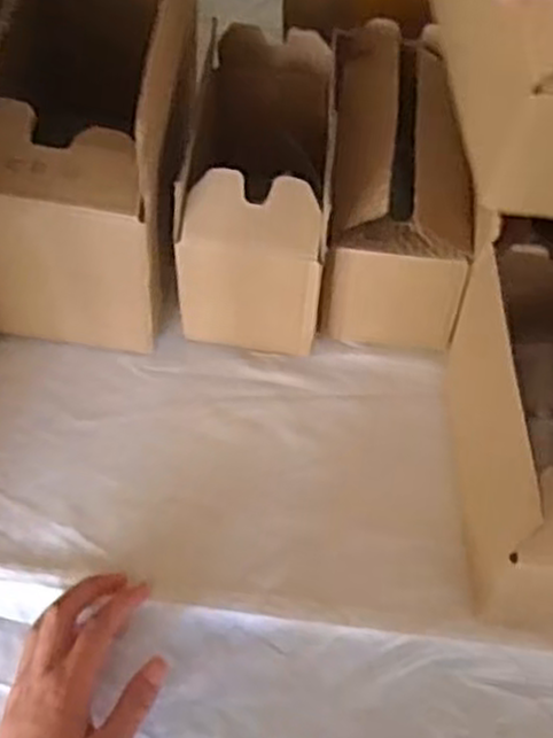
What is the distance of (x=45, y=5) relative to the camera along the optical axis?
0.585 meters

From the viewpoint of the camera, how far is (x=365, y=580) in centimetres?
56.5

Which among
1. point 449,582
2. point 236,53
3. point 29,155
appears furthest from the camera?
point 236,53

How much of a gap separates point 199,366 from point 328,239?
0.147 metres

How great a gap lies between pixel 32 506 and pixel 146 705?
5.83 inches

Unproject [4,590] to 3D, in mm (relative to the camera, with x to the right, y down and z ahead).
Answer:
(-170, 137, 555)

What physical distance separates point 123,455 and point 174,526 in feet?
0.201

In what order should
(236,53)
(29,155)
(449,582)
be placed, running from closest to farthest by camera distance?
(29,155) → (449,582) → (236,53)

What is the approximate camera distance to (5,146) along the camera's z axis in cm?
50.9

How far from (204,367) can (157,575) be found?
15.3cm

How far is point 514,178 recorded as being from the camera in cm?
45.3

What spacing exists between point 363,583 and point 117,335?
0.239 m

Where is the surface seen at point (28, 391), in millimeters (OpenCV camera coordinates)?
(-174, 15, 611)

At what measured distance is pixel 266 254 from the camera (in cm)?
56.1

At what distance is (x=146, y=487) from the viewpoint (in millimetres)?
585

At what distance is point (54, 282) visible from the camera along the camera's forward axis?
1.880ft

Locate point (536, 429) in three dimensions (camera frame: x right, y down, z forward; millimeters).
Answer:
(165, 38, 555)

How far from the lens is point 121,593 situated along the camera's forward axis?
0.543 m

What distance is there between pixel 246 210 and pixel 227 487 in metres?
0.184

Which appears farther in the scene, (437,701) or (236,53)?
(236,53)

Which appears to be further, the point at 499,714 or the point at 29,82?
the point at 29,82

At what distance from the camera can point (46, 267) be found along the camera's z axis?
22.11 inches

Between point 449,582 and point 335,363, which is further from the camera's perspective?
point 335,363
